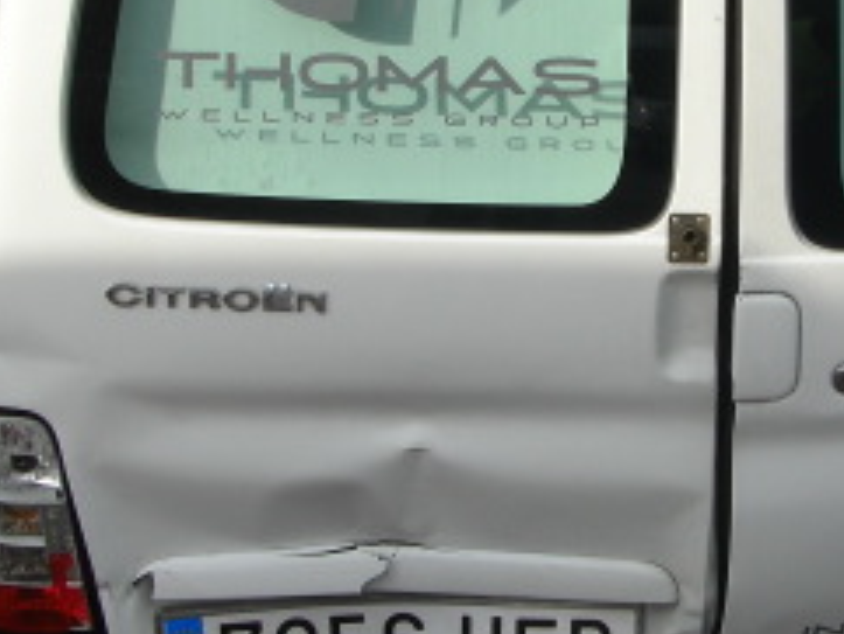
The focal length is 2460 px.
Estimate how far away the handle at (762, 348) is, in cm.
263.5
